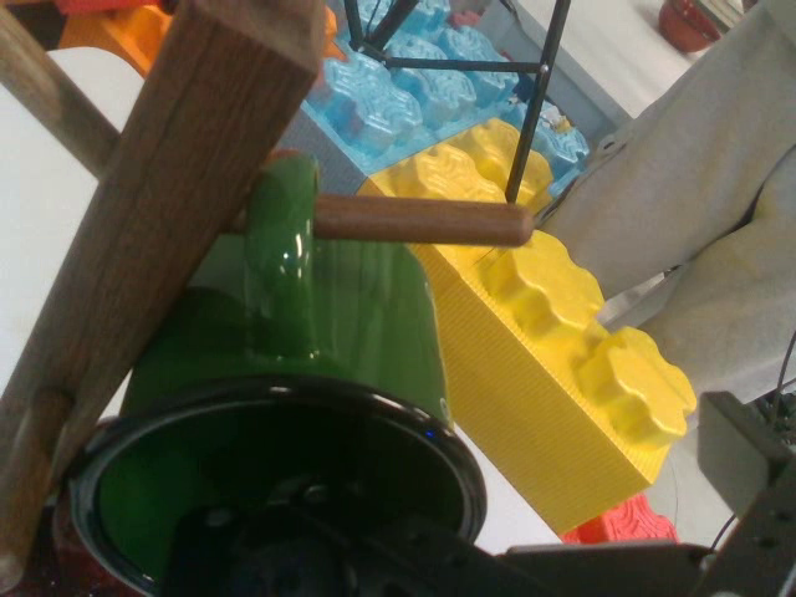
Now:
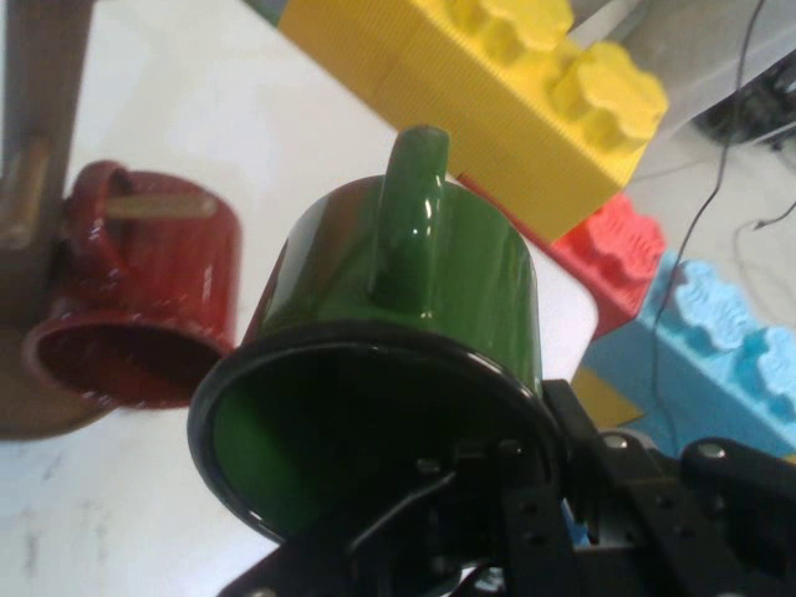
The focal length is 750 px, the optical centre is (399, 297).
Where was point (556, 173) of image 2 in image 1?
[577, 456]
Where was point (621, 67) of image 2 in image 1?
[650, 357]
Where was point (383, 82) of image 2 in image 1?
hidden
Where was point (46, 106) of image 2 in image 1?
[90, 360]
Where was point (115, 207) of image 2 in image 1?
hidden
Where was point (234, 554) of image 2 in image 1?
out of view
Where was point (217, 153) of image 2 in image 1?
hidden
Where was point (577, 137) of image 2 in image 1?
[603, 422]
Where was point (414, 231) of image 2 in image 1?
moved
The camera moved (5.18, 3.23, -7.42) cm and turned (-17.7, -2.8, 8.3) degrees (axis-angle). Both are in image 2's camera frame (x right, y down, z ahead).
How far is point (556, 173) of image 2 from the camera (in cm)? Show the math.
Same point in image 1: (577, 456)
Lens distortion: small
Without the rotation = (577, 456) rotated by (17.7, 2.8, -8.3) degrees = (618, 193)
Parallax in x = 618 - 556 = 62 px
Pixels from centre = 618 - 399 = 219 px
Depth = (focal length * move right - pixels from centre * move ahead) / parallax = (750 * 5.18 - 219 * (-7.42)) / 62 = (3885 - (-1624.98)) / 62 = 5509.98 / 62 = 88.9 cm
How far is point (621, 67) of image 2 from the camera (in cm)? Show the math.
Same point in image 1: (650, 357)
Lens distortion: small
Without the rotation = (650, 357) rotated by (17.7, 2.8, -8.3) degrees = (689, 80)
Parallax in x = 689 - 621 = 68 px
Pixels from centre = 689 - 399 = 290 px
Depth = (focal length * move right - pixels from centre * move ahead) / parallax = (750 * 5.18 - 290 * (-7.42)) / 68 = (3885 - (-2151.8)) / 68 = 6036.8 / 68 = 88.8 cm
